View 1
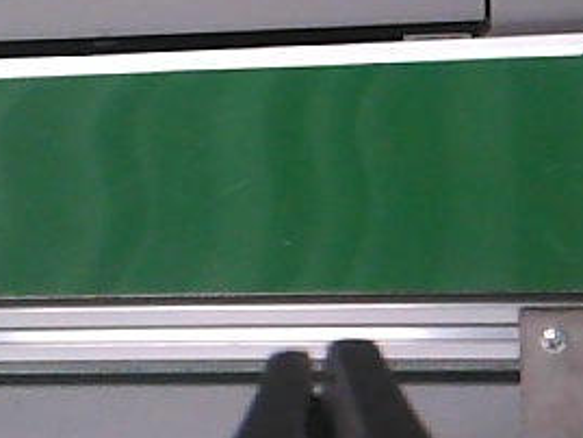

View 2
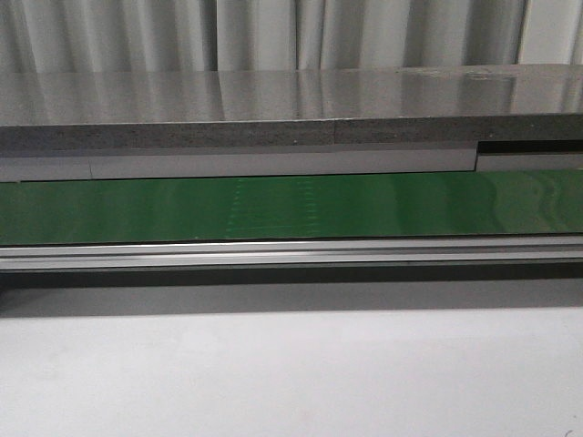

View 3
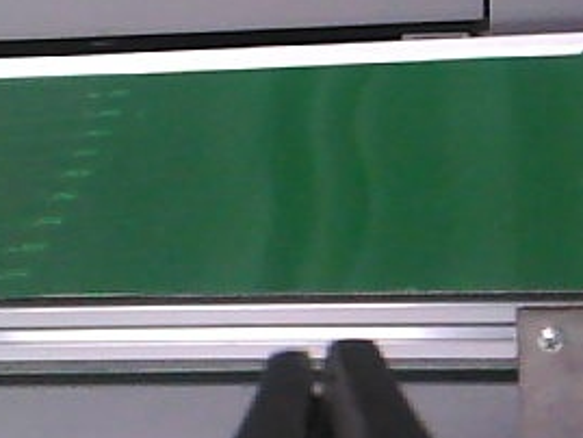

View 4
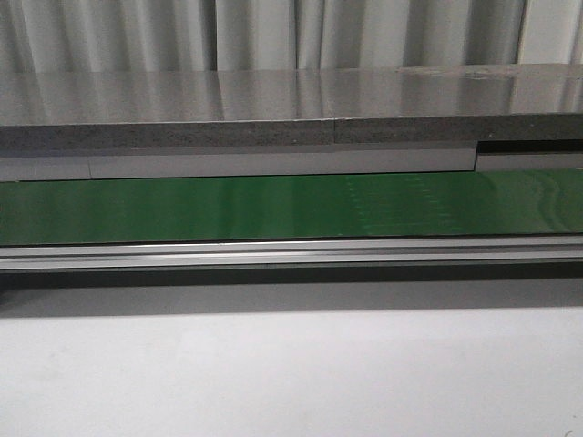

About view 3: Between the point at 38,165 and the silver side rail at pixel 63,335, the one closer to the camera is the silver side rail at pixel 63,335.
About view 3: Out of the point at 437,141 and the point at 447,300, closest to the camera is the point at 447,300.
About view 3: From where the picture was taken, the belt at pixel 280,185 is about 0.35 m away.
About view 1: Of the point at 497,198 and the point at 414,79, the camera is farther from the point at 414,79.
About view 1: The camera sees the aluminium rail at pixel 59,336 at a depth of 0.32 m.
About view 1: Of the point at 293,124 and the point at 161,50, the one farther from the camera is the point at 161,50.
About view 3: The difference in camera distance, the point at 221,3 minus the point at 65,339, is 0.28 m.
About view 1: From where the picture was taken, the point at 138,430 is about 0.37 m away.
